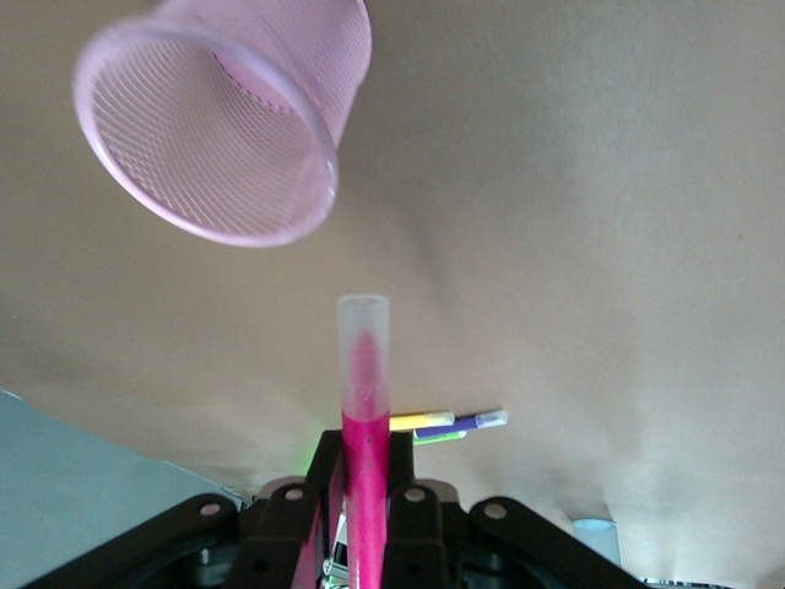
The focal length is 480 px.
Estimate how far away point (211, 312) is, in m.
0.44
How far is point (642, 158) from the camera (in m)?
0.25
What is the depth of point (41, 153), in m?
0.30
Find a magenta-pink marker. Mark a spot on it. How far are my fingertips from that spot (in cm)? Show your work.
Where the fingertips would meet: pixel (366, 479), depth ≈ 16.4 cm
Magenta-pink marker: pixel (363, 313), depth ≈ 13.6 cm
Forward = object depth - fingertip depth = 13.6 - 16.4 = -2.8 cm
Right of the fingertips ≈ 0.1 cm
Down from the fingertips ≈ -5.8 cm
Straight-line distance = √(forward² + right² + down²) = √((-2.8)² + 0.1² + (-5.8)²) = 6.4 cm
